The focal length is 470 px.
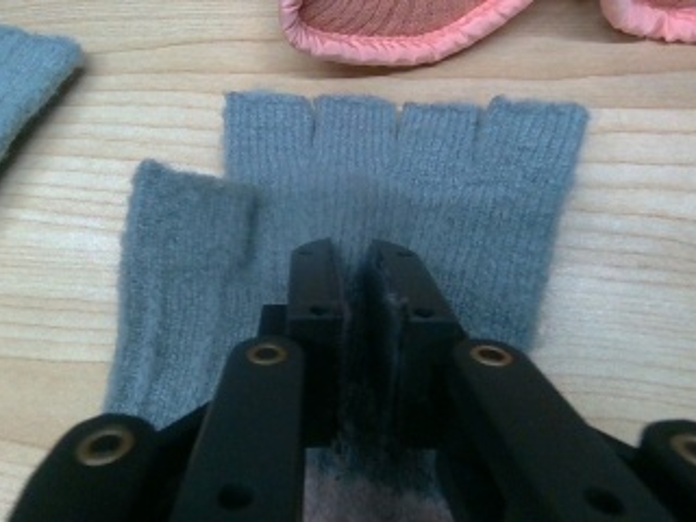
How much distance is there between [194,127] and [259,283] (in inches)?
3.03

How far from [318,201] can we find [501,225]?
0.04 metres

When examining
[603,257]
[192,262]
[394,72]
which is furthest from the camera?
[394,72]

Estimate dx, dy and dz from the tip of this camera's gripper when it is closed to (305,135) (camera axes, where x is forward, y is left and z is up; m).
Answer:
(0.002, 0.008, 0.039)

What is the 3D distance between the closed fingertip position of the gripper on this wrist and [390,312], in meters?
0.04

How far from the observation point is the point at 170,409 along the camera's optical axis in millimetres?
91

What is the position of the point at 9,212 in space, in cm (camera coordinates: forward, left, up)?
(13.6, 10.5, 1.5)

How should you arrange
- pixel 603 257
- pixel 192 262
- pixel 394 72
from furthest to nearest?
pixel 394 72
pixel 603 257
pixel 192 262

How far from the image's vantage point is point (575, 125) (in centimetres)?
12.0

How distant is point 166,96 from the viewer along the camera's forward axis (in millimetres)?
153

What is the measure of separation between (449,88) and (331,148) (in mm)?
61

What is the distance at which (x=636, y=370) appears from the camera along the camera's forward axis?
0.11m

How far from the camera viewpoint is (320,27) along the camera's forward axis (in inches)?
5.27

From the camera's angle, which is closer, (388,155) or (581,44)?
(388,155)

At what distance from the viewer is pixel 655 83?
0.15 metres

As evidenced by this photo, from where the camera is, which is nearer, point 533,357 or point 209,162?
point 533,357

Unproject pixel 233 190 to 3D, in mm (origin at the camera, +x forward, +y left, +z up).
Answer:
(102, 25, 16)

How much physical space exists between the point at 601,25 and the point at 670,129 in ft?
0.14

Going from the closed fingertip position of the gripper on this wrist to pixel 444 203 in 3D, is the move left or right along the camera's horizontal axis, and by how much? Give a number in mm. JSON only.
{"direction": "right", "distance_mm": 22}

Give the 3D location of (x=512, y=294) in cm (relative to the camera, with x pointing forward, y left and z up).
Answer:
(9.6, -3.2, -0.7)

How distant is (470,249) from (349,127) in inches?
1.61

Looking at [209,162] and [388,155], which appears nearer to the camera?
[388,155]

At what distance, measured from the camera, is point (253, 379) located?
6.1 cm

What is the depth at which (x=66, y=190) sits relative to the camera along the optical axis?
0.14m

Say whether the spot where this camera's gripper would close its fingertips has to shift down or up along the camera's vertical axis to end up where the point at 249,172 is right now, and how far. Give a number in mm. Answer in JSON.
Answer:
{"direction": "up", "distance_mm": 29}

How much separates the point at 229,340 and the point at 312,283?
2.5 centimetres

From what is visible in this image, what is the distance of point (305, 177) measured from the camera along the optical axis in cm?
10.4
